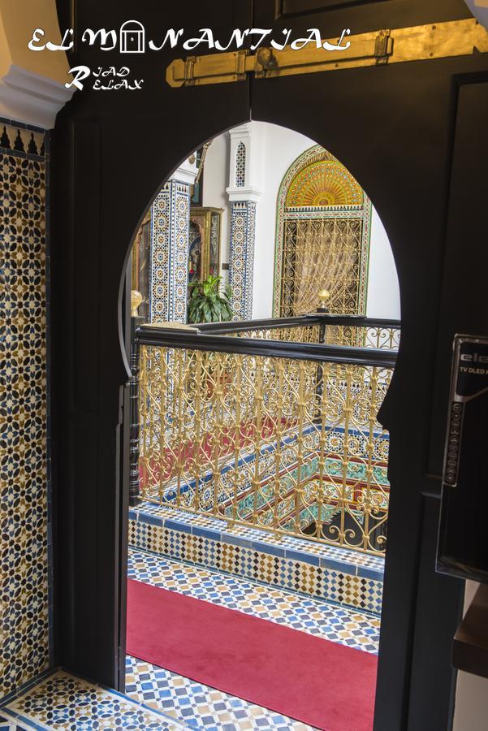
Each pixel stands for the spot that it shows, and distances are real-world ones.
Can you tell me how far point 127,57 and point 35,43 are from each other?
0.30 meters

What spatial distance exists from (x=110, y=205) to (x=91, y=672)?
1793mm

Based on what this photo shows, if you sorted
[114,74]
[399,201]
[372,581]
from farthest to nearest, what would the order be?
[372,581] → [114,74] → [399,201]

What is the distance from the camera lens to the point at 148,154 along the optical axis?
7.24 ft

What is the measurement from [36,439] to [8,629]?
71cm

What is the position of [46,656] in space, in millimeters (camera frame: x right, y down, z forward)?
(-784, 1157, 2592)

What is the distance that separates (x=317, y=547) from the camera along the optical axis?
3541 millimetres

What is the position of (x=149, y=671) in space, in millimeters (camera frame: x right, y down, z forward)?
(-397, 1289, 2748)

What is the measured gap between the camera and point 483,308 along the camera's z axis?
67.6 inches

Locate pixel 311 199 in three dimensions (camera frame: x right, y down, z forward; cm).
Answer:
(98, -242, 951)

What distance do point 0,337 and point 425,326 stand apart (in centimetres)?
145

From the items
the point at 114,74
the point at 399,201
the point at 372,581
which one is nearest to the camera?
the point at 399,201

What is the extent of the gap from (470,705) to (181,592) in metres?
2.52

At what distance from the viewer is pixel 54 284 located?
2.47 meters

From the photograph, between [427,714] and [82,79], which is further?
[82,79]

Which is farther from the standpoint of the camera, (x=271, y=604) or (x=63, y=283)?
(x=271, y=604)

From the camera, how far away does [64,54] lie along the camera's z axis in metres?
2.28

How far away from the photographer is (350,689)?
8.66ft

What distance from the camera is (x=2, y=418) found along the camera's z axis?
2332mm

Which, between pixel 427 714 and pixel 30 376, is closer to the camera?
pixel 427 714

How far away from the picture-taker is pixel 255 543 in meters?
3.63

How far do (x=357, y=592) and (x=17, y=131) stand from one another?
104 inches

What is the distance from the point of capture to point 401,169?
5.94 feet
